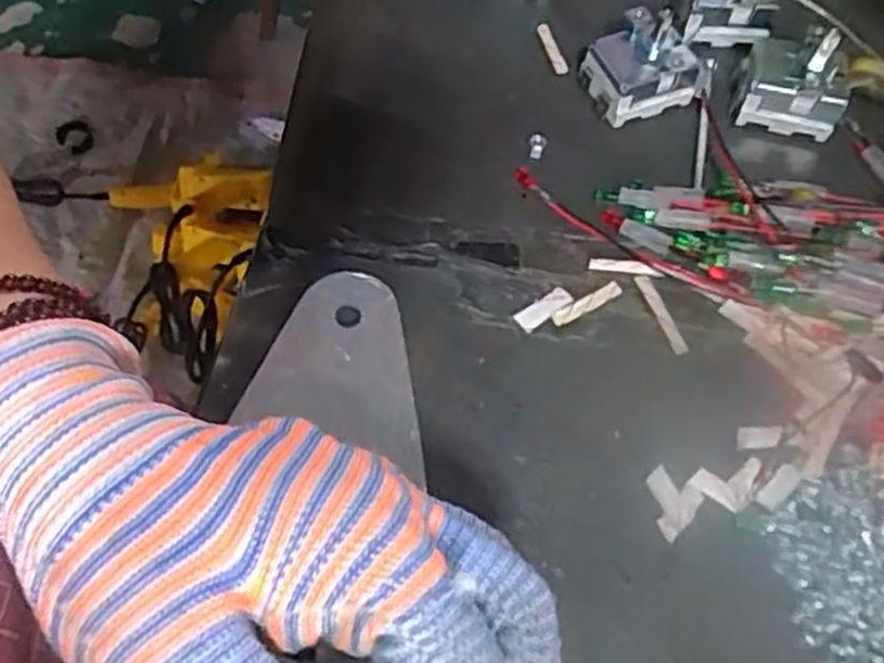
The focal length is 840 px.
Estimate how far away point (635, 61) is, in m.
0.321
